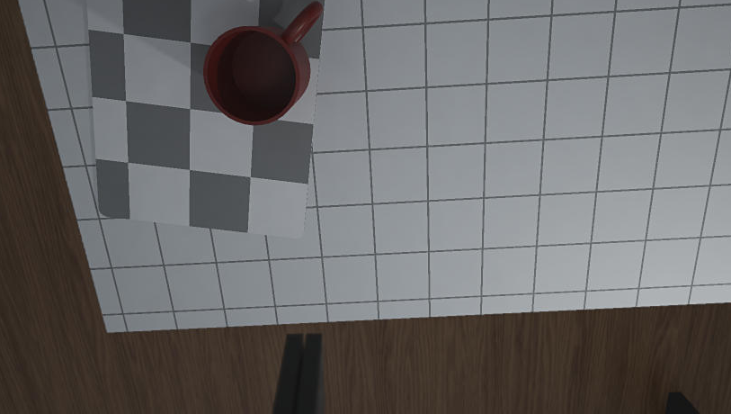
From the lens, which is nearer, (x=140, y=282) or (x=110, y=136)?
(x=110, y=136)

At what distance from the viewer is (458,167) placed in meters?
0.472

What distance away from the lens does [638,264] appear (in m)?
0.507

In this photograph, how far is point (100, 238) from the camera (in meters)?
0.495

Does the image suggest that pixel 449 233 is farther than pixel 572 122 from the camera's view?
Yes

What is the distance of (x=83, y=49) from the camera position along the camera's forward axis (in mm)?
434

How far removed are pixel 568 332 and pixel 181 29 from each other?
4.623 ft

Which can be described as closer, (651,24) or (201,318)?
(651,24)

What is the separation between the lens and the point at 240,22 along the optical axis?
0.425 m

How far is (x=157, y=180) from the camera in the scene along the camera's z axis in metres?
0.473

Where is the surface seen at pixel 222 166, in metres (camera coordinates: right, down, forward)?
(-0.136, -0.038, 0.468)

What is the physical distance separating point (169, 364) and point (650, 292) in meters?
1.403

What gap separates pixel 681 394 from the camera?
1543mm

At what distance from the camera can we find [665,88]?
448 mm

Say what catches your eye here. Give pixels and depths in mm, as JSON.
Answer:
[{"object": "mug", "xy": [260, 69], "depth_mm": 435}]

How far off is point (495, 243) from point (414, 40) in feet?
0.699

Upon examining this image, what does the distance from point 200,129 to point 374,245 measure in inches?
7.87

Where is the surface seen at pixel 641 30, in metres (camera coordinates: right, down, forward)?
(0.239, -0.153, 0.431)
